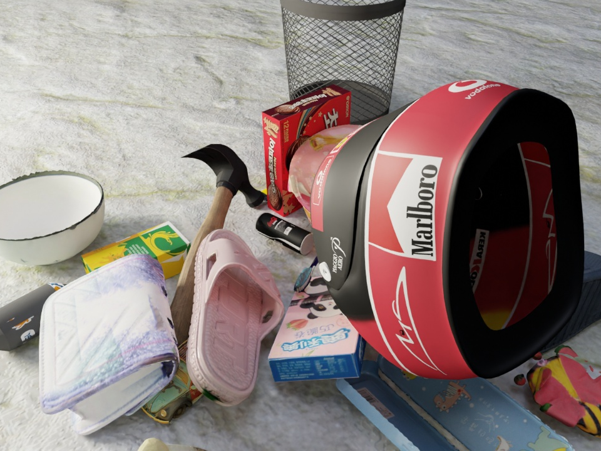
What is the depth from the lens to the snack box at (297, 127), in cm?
82.5
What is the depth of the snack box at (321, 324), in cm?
61.0
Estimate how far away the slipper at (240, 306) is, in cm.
60.7
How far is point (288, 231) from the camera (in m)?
0.75
